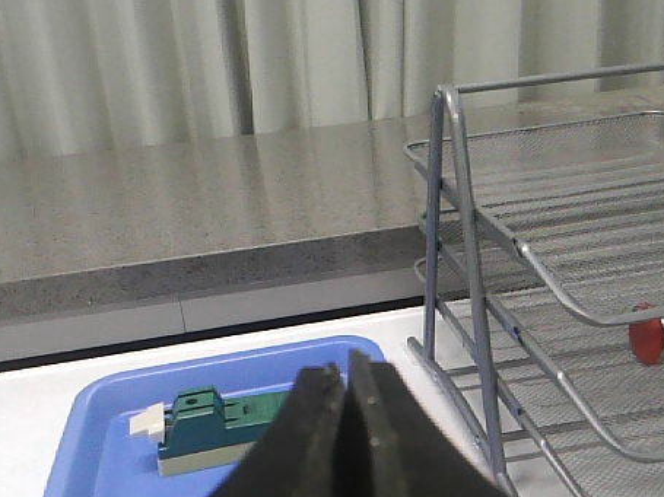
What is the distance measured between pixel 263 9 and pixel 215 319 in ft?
2.149

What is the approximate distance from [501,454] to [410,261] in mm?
302

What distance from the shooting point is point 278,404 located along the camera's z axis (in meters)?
0.564

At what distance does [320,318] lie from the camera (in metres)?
0.775

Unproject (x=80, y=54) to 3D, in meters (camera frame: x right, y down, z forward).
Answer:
(-0.415, -0.321, 1.199)

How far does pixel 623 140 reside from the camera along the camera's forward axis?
695 millimetres

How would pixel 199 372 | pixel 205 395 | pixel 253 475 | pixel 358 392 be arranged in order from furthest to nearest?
1. pixel 199 372
2. pixel 205 395
3. pixel 358 392
4. pixel 253 475

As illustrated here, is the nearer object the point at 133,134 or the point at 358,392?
the point at 358,392

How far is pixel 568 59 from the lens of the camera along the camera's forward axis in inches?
52.22

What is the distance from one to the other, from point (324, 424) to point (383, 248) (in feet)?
2.147

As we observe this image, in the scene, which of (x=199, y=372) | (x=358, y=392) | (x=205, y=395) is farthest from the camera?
(x=199, y=372)

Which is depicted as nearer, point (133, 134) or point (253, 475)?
point (253, 475)

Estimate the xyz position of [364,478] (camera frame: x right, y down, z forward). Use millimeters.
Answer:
(4, 31, 97)

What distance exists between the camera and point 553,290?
388 mm

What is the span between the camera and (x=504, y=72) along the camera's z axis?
1.306 m

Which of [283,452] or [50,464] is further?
[50,464]

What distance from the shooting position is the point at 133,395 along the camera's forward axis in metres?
0.628

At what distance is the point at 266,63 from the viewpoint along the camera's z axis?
4.065 ft

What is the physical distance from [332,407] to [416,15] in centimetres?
122.3

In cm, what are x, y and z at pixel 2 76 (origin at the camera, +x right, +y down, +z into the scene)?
(-54.8, -28.6, 120.9)

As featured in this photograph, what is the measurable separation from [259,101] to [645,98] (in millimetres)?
661

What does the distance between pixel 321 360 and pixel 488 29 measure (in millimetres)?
859

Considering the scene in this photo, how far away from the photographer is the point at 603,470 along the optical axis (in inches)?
19.01
